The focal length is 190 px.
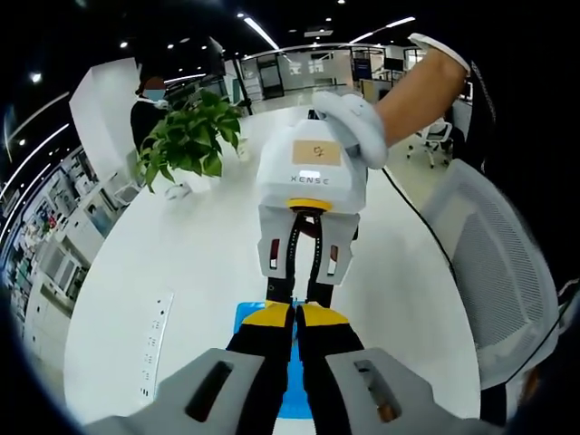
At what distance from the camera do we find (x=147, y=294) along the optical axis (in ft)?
1.110

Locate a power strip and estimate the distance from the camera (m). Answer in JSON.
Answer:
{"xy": [155, 348], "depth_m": 0.239}

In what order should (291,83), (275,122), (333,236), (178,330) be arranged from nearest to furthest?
(333,236)
(178,330)
(275,122)
(291,83)

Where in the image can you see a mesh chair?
[493, 272]

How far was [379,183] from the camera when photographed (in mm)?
493

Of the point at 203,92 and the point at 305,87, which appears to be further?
the point at 305,87

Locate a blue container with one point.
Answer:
(244, 315)

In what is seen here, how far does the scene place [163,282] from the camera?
1.187 feet

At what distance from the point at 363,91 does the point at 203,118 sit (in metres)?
5.343

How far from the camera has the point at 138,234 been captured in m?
0.522

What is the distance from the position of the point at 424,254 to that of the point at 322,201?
331 millimetres

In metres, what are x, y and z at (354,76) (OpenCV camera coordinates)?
(1.831, -4.320, 4.441)

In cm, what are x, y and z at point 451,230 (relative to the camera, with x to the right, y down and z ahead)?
(34.6, 2.6, 31.7)

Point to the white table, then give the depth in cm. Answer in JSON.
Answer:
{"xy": [207, 263], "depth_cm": 39.1}

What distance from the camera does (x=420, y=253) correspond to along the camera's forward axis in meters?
0.316

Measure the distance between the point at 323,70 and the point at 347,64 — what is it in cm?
81.8

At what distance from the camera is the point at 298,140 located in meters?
0.099

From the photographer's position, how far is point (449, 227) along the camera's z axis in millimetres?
323

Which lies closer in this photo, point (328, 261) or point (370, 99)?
point (328, 261)

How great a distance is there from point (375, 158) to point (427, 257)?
316 millimetres

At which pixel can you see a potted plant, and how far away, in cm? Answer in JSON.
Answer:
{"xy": [185, 145], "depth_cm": 45.2}

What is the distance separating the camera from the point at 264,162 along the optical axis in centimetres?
10.3
